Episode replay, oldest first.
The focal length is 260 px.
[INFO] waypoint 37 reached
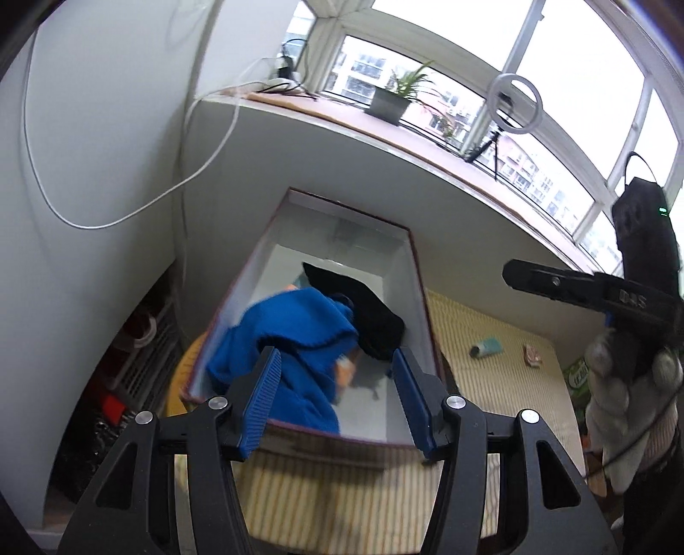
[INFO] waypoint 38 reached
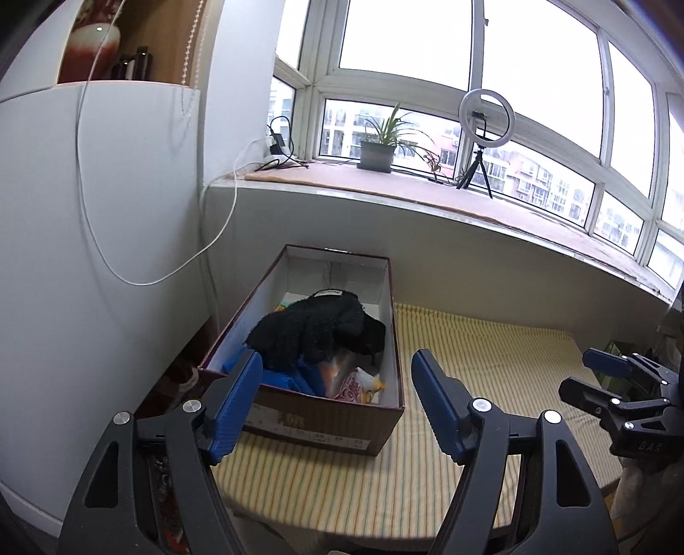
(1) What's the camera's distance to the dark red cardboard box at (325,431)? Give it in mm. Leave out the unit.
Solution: 225
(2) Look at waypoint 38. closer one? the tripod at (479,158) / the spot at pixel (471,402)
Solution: spot at pixel (471,402)
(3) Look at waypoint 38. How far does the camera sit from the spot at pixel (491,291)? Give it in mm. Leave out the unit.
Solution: 452
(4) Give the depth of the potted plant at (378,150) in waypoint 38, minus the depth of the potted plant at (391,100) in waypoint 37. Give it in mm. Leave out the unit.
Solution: 178
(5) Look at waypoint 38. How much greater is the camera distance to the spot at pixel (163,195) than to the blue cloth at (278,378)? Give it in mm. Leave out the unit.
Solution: 118
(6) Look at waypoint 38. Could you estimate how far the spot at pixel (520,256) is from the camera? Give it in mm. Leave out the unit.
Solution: 407
